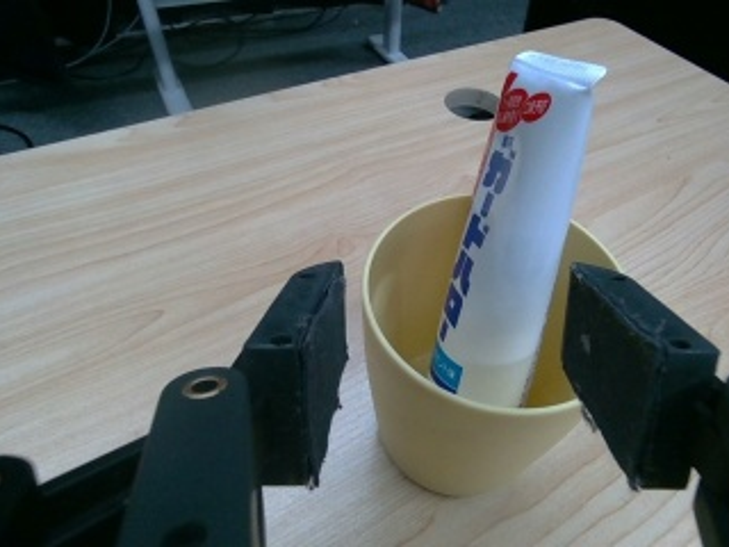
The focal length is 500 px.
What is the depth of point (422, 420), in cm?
15.0
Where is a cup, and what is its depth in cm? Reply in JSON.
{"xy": [459, 443], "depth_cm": 15.0}
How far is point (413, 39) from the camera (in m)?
1.86
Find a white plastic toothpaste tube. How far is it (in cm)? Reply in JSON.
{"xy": [515, 229], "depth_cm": 14.3}
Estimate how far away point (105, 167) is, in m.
0.32
